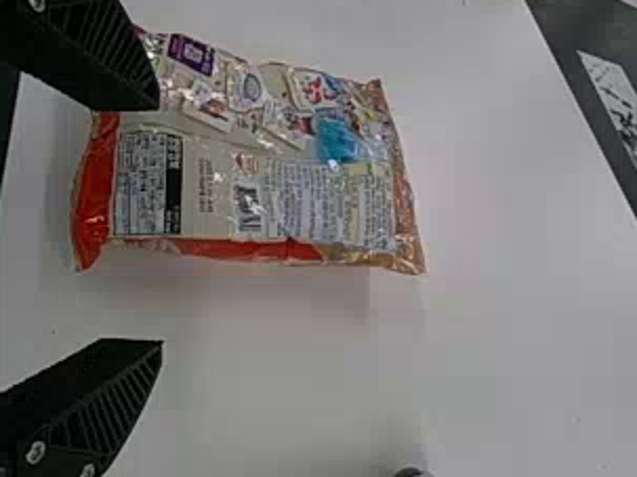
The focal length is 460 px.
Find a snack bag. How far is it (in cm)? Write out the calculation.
Pixel: (253, 175)
Opposite edges: (87, 149), (403, 154)
Apparent span = √((403 − 87)² + (154 − 149)²) = 316 px
Actual span ≈ 20.1 cm
Depth = focal length × actual span ÷ apparent span = 460 × 20.1 ÷ 316 = 29.3 cm
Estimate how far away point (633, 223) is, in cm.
51.1
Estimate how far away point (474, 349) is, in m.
0.34
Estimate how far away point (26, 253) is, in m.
0.24
